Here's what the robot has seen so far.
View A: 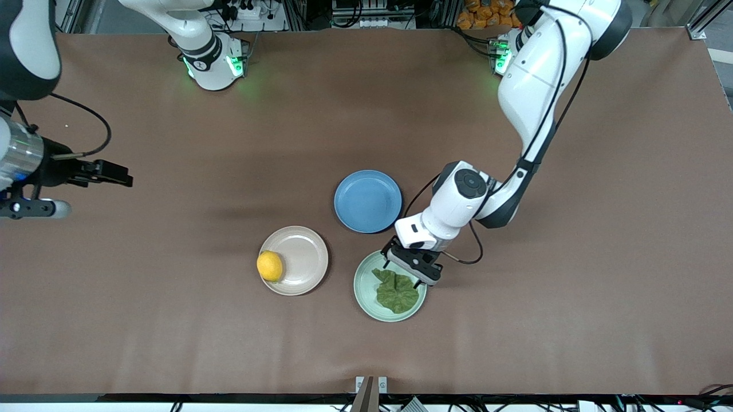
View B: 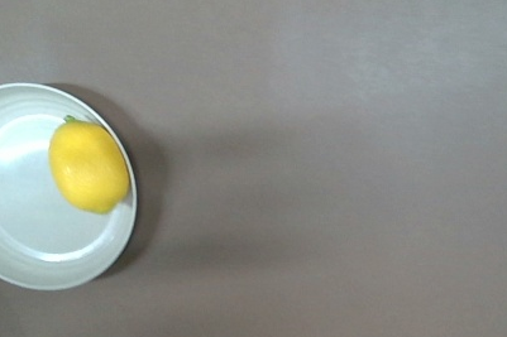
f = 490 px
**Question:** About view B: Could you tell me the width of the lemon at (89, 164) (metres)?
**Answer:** About 0.060 m, judging by the image.

